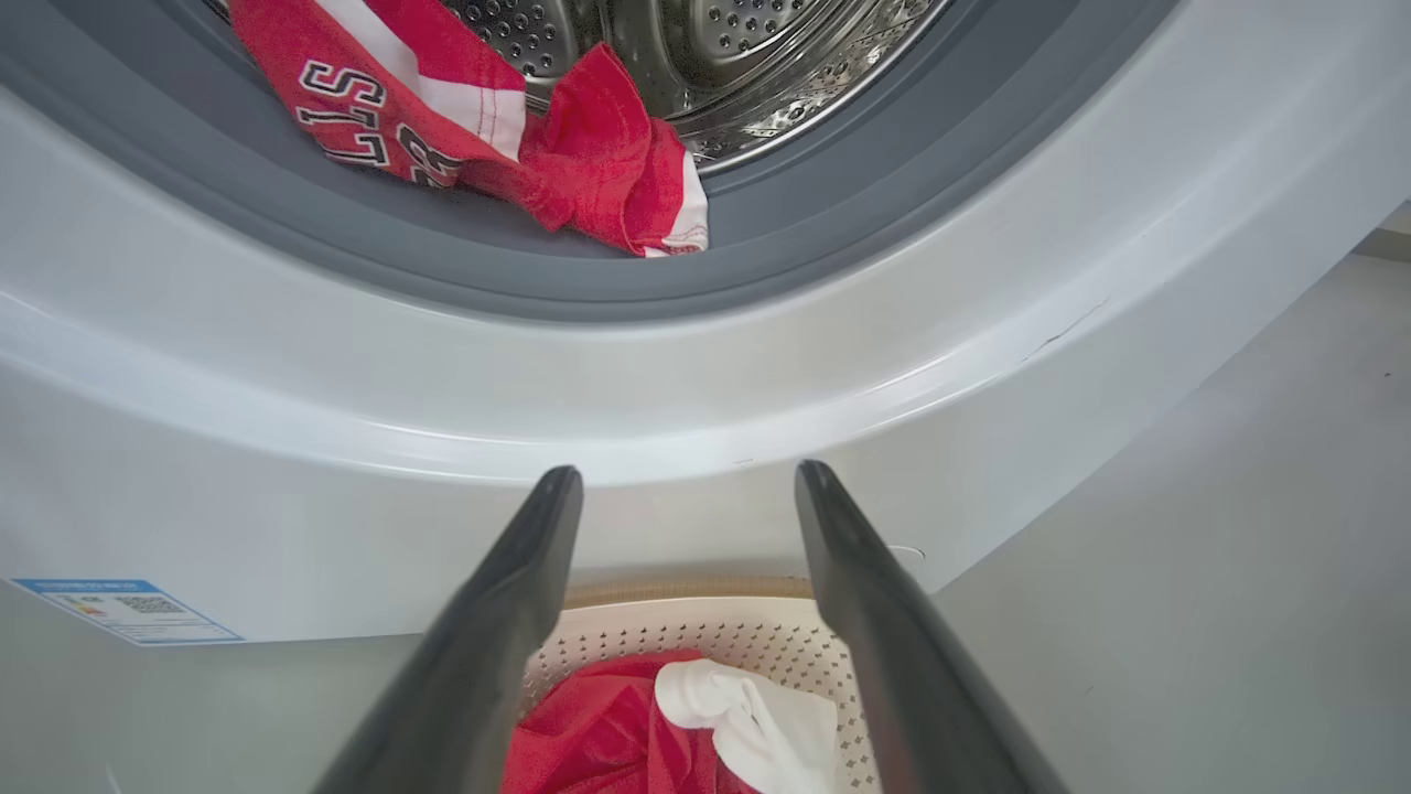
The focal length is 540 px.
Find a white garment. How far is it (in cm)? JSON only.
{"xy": [772, 720], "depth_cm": 28.3}
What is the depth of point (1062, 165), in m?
0.177
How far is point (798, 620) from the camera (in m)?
0.347
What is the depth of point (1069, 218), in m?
0.192
